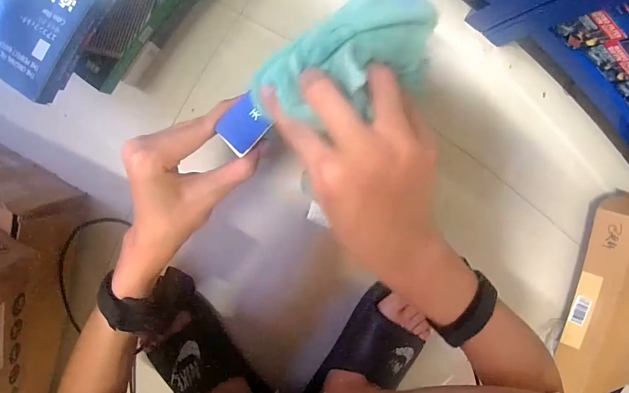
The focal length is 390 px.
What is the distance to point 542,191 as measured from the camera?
0.564 meters

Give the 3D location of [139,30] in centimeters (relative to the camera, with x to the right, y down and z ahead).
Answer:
(-19.0, -18.3, 36.3)

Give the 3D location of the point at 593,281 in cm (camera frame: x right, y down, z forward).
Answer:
(47.6, 13.8, 52.3)

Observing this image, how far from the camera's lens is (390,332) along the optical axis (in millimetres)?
496

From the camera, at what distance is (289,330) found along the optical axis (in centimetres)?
52.2

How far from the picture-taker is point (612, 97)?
455mm

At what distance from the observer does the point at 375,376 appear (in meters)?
0.489

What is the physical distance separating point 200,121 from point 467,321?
26.1cm

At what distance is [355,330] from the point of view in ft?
1.705

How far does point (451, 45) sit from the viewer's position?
20.64 inches

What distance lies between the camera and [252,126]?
0.278 m

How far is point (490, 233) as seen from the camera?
1.866 feet

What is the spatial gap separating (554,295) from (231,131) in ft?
2.027

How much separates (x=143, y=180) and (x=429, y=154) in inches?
7.67

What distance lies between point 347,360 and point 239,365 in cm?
15.8

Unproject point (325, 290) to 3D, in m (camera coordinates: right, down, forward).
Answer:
(0.015, 0.128, 0.516)
